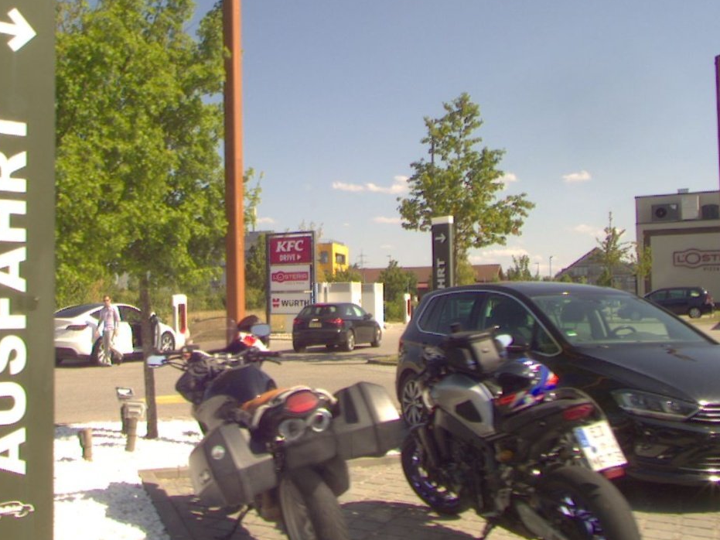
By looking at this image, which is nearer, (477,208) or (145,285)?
(145,285)

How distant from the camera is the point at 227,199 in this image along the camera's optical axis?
7.05 metres

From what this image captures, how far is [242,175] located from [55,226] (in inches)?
139

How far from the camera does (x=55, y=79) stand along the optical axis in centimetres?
364

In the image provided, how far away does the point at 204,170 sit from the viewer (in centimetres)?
704

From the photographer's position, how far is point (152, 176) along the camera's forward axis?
5840 millimetres

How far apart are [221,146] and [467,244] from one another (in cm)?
1165

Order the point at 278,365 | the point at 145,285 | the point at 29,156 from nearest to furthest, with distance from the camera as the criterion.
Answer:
1. the point at 29,156
2. the point at 278,365
3. the point at 145,285

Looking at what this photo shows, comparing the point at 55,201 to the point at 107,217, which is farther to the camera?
the point at 107,217

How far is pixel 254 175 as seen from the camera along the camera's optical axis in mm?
7774

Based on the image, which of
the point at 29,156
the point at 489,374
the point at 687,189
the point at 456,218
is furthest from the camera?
the point at 687,189

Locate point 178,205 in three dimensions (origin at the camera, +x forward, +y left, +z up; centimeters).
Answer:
(731, 179, 61)

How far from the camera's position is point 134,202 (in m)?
5.98

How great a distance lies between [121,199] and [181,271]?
156 cm

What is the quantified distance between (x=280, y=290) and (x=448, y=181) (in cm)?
1545

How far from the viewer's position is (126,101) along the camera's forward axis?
6.20 metres

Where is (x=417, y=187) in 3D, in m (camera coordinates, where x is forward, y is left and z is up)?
(18.73, -1.33, 1.91)

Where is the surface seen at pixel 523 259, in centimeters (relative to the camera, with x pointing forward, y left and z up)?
(8098, -1636, 101)

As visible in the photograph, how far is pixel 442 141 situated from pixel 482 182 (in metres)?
1.70

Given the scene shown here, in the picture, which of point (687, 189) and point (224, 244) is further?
point (687, 189)

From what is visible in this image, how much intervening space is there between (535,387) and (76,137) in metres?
3.30

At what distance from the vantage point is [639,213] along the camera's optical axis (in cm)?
6961

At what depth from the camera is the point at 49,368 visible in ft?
11.6
